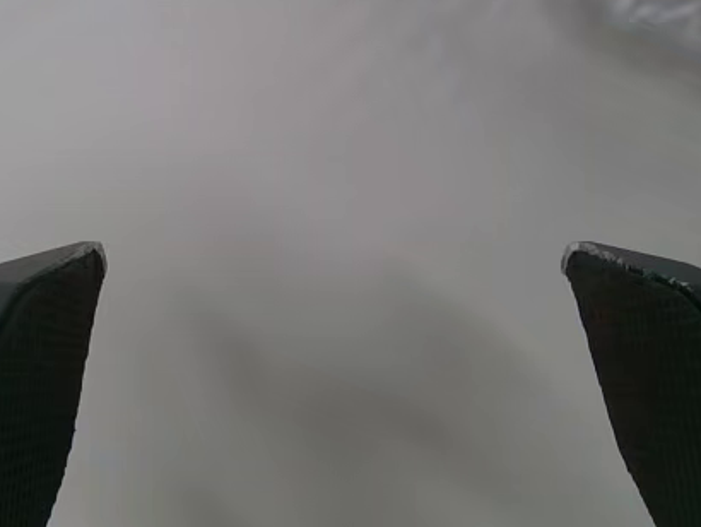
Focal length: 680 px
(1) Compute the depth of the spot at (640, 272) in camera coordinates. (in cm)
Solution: Estimated at 8.8 cm.
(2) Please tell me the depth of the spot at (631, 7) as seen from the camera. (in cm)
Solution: The depth is 31.5 cm.
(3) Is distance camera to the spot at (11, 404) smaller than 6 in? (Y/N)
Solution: Y
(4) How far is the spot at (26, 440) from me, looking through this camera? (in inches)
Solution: The spot at (26, 440) sits about 2.8 in away.
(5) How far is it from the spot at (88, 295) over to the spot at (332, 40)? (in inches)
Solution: Around 8.4 in, point to point.
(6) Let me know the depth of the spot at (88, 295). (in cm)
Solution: Around 9.1 cm.
